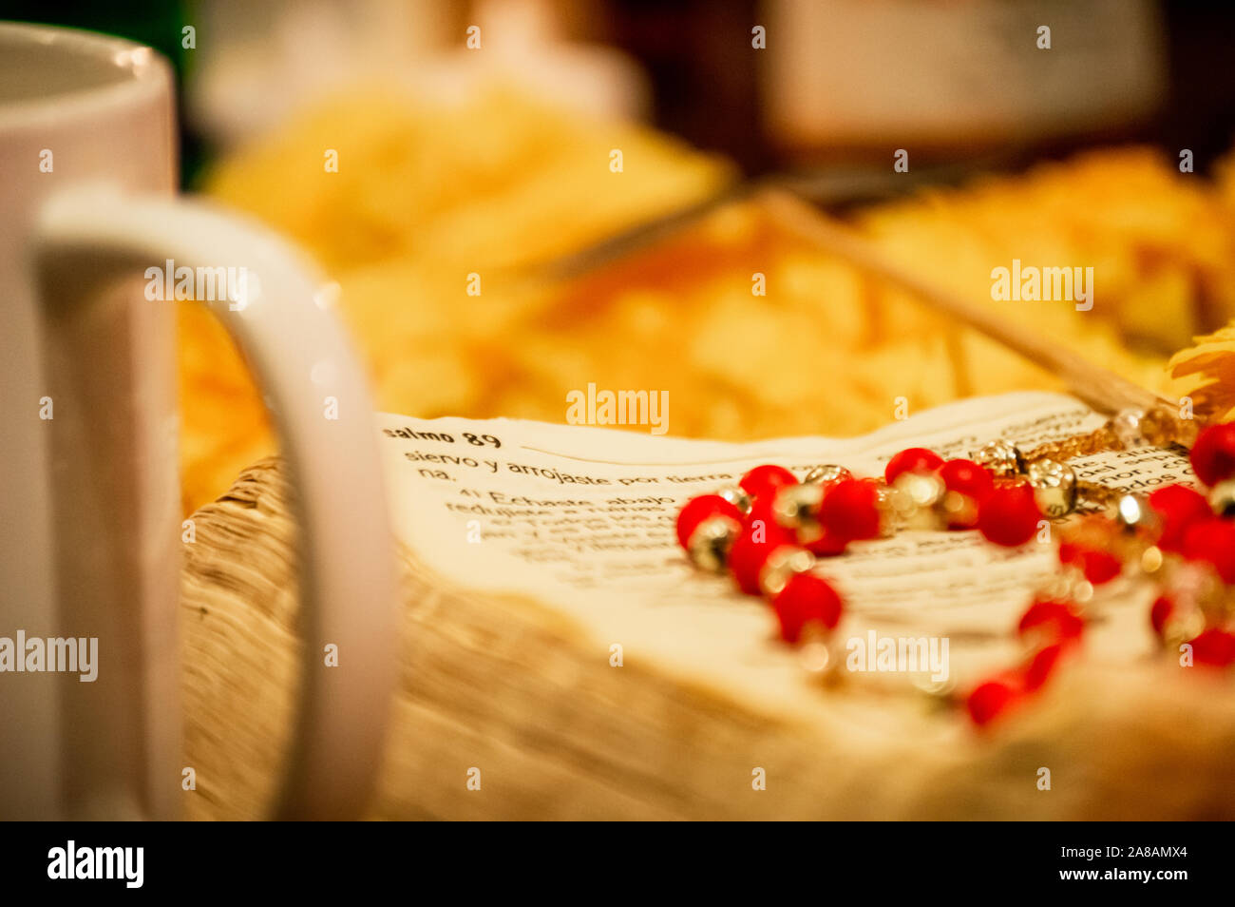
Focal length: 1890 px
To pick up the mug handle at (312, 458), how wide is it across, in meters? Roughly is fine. around 0.03 m
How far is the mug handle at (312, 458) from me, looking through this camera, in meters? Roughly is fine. around 0.19 m
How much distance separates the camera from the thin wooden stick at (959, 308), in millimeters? around 351 mm
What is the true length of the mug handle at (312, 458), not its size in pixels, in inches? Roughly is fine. around 3 in
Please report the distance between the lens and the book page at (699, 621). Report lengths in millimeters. around 241 mm
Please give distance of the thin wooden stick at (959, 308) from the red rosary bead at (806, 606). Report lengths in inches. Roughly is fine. around 5 in
